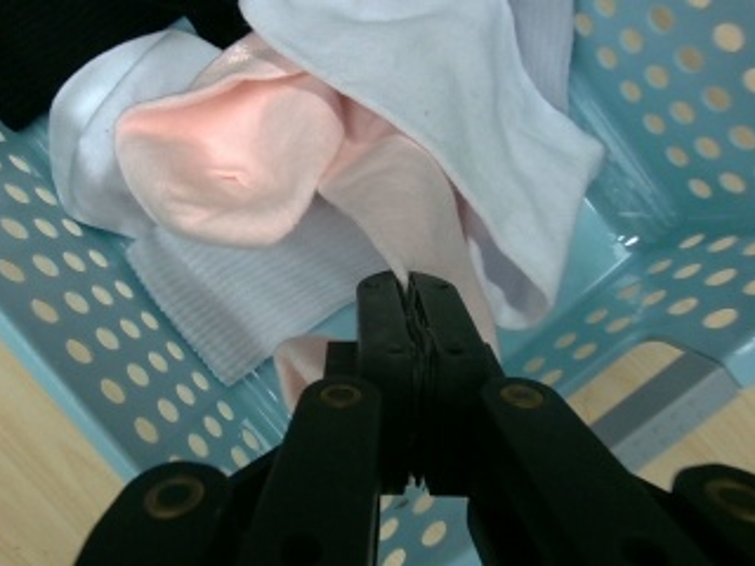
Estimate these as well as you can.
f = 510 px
Which side edge of the frame is the basket located at column 713, row 265 farthest from: right or left?
Answer:
Left.
If one arm comes in from the left edge of the photo and another from the right, which arm is nearer to the soft pink sock located at column 225, row 147, left or right?
Answer:
Left.
Which way, right or left, is the correct direction to pan the camera to centre the soft pink sock located at column 225, row 147?
Answer:
Left.
